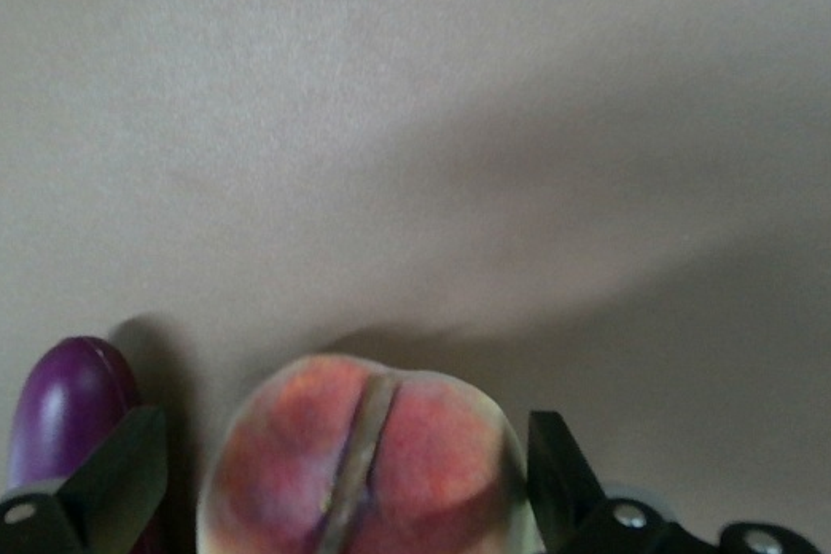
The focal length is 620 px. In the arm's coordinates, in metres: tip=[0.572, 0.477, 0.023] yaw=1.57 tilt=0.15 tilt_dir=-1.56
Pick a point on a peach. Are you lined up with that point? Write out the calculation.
Peach: at (358, 470)
Where the gripper would land: (351, 425)
Error right in the picture: about 0.007 m
Error up in the picture: about 0.005 m, after correcting for the viewing angle (in raw pixels, the point is below the landing spot)
Picture right, in the arm's axes = (cos(yaw), sin(yaw)) = (cos(1.57), sin(1.57)) = (0.001, 1.000)
Picture up, in the arm's axes = (-sin(yaw), cos(yaw)) = (-1.000, 0.001)
Move = error right * picture right + error up * picture up = 0.007 * (0.001, 1.000) + 0.005 * (-1.000, 0.001) = (-0.005, 0.007) m
Target = tip + move = (0.572, 0.477) + (-0.005, 0.007) = (0.567, 0.484) m
Distance to move = sqrt((-0.005)^2 + 0.007^2) = 0.009 m
Lined up (within 0.02 m)? 0.009 < 0.02, so yes
